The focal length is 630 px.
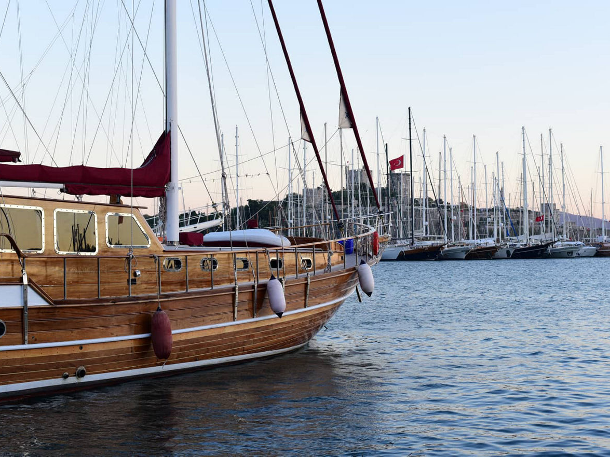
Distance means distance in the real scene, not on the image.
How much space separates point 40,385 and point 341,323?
13322 millimetres

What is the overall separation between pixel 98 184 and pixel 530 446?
8549 millimetres

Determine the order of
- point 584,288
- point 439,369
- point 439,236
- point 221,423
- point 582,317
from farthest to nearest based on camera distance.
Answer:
1. point 439,236
2. point 584,288
3. point 582,317
4. point 439,369
5. point 221,423

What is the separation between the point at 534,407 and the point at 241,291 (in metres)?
5.76

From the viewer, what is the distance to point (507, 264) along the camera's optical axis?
239ft

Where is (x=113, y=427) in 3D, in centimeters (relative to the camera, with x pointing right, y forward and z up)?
(-291, 956, -302)

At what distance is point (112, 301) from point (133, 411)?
6.15ft

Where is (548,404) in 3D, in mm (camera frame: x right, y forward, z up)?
(4348, 11240, -3143)

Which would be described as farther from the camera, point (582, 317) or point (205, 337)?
point (582, 317)

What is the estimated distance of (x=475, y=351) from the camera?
654 inches

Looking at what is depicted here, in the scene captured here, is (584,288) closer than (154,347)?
No

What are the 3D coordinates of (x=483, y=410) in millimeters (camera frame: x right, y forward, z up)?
(3078, 10850, -3132)

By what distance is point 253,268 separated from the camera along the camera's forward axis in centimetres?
1291

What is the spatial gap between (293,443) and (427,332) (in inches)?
470

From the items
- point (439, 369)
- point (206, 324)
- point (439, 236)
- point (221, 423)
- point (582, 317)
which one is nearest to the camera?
point (221, 423)

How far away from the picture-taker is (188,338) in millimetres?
11798

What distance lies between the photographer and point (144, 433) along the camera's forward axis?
9345mm

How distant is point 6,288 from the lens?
983 centimetres

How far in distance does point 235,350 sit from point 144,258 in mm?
2853

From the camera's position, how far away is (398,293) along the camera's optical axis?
36.4m

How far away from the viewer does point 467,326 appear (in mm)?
21701

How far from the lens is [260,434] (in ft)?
30.6

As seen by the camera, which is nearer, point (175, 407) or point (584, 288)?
point (175, 407)
